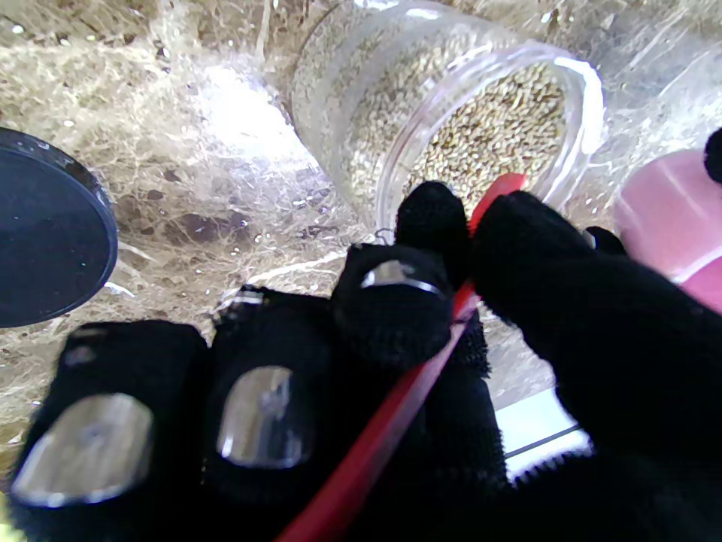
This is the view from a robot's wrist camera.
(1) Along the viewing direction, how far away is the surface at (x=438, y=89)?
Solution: 116 mm.
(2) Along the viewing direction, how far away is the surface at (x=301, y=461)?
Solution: 60 mm.
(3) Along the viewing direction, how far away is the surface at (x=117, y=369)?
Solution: 61 mm.
